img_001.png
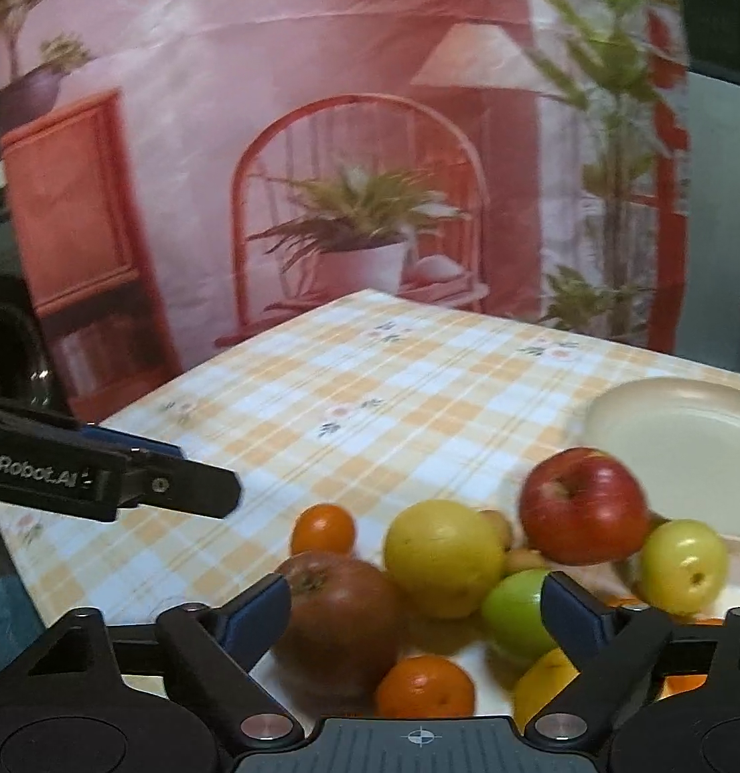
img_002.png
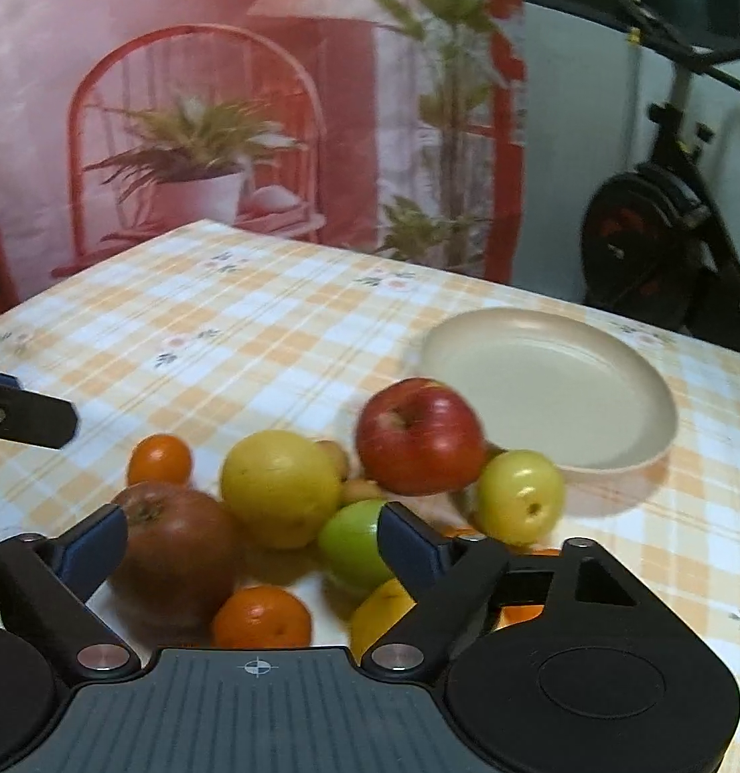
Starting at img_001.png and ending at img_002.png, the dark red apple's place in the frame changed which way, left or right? Left
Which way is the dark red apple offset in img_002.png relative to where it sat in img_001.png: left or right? Left
